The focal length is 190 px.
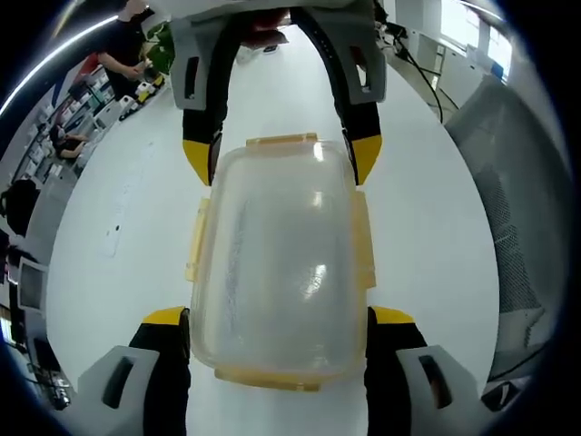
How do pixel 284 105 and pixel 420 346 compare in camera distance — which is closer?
pixel 420 346

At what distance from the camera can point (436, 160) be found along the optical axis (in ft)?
0.662

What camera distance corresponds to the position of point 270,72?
39.2 cm

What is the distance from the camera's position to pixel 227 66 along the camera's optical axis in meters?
0.080

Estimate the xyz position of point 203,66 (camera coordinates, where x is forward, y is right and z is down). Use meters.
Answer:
(0.071, -0.044, -0.081)

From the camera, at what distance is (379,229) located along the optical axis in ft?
0.581

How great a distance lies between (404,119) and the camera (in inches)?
9.65

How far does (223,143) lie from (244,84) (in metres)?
0.227

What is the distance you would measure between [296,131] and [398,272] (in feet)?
0.739

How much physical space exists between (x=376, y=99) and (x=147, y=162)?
1.347 ft

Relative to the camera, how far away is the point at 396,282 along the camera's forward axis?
152 millimetres

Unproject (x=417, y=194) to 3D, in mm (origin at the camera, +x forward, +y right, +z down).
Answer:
(186, 151, -29)

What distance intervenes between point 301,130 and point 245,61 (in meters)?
0.498

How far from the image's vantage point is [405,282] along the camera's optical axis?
150mm

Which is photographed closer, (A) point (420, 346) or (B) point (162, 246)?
(A) point (420, 346)

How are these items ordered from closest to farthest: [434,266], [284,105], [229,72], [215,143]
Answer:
[229,72]
[215,143]
[434,266]
[284,105]

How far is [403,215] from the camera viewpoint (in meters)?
0.179

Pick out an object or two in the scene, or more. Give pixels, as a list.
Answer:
- person (123, 45)
- white table (118, 209)
- clear plastic container (277, 263)
- grey mesh chair (517, 209)
